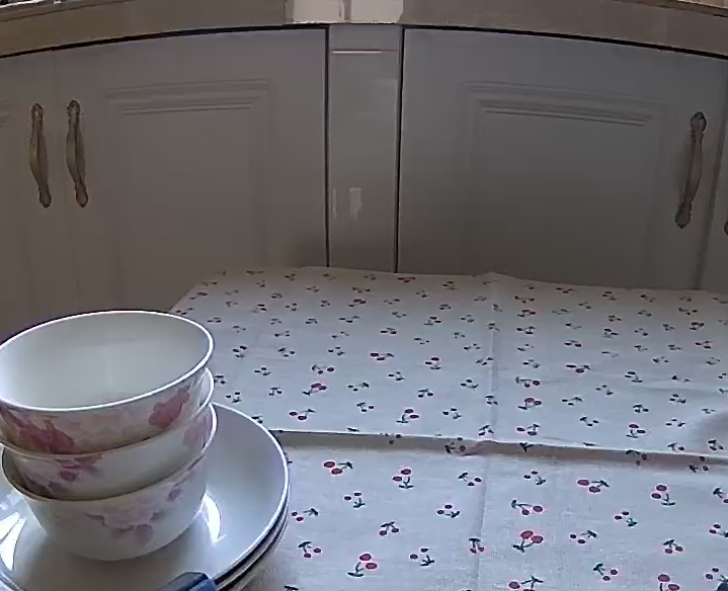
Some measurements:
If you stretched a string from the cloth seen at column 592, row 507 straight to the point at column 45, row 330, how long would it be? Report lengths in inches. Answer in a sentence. In the real scene, the cloth seen at column 592, row 507 and the point at column 45, row 330 are separated by 12.1 inches, point to point.
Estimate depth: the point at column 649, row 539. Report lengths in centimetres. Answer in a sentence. In this image, the depth of the point at column 649, row 539 is roughly 36.1 centimetres.
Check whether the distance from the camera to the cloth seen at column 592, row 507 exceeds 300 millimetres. Yes.
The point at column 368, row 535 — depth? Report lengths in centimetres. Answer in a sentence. The distance between the lens and the point at column 368, row 535 is 38.0 centimetres.
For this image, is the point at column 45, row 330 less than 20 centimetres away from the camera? No.
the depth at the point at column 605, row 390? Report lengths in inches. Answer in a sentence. The point at column 605, row 390 is at a depth of 20.3 inches.
